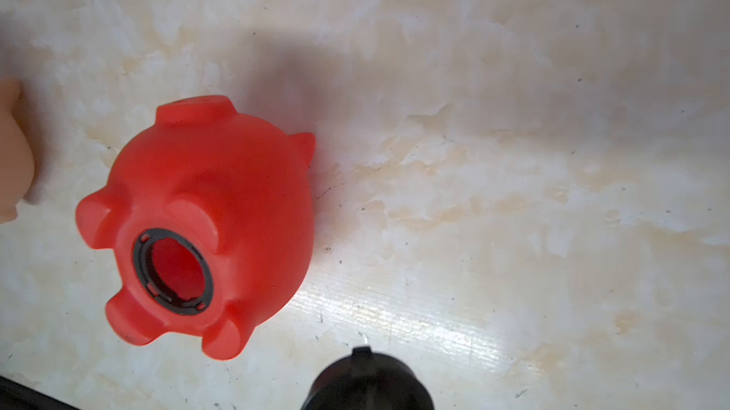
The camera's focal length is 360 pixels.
Question: sideways move needed to align with the red piggy bank at x=200, y=211? [centimetres] A rough figure will do.
Answer: 7 cm left

Question: Would the red piggy bank at x=200, y=211 remain out ahead of the end effector after it moves 17 cm forward? Write 1 for yes and 0 for no.
Answer: 0

